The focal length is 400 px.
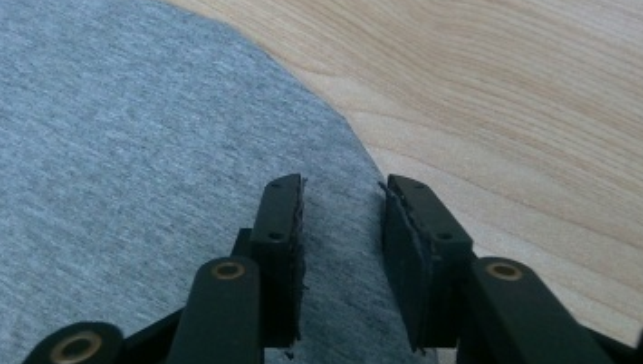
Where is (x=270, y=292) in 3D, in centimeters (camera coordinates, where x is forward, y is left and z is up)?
(7.0, 0.9, -2.0)

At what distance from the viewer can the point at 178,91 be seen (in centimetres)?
11.9

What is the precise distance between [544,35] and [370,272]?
0.10 metres

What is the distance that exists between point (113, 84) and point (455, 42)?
0.11 m

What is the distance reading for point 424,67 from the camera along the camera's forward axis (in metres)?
0.13

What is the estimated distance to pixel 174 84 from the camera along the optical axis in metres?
0.12

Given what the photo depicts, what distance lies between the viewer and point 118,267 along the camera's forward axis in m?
0.09

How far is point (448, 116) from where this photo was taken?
0.12 meters

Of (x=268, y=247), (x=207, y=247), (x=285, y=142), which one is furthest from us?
(x=285, y=142)

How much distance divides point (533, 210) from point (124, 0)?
14.5 centimetres

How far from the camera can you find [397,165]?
12.1 cm

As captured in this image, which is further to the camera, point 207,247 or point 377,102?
point 377,102

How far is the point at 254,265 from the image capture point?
6.7 cm

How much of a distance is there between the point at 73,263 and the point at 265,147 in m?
0.06

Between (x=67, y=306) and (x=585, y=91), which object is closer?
(x=67, y=306)

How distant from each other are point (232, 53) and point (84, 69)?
46 mm

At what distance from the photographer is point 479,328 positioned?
2.51 inches

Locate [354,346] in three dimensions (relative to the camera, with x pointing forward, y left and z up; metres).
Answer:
(0.087, -0.007, -0.037)

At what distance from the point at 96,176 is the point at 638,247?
0.16 m

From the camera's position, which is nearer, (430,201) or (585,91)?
(430,201)

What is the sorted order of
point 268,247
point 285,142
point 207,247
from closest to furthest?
1. point 268,247
2. point 207,247
3. point 285,142

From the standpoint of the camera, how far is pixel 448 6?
5.32 inches

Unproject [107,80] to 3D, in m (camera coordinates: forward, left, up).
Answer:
(0.119, 0.066, 0.031)
